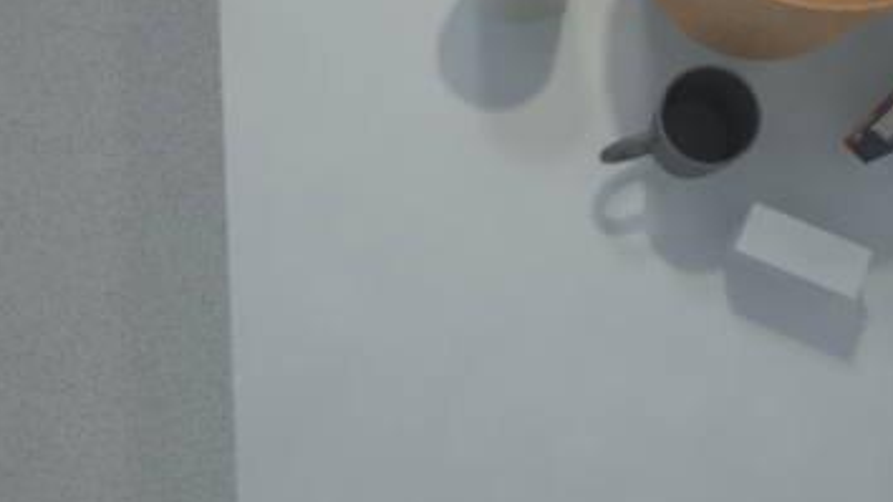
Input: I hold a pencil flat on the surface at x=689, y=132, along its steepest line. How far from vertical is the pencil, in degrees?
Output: 90
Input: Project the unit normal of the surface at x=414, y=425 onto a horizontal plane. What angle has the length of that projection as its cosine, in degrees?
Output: 90
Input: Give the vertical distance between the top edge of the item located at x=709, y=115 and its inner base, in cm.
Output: 9
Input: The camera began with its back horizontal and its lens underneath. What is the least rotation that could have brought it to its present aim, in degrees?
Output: 6
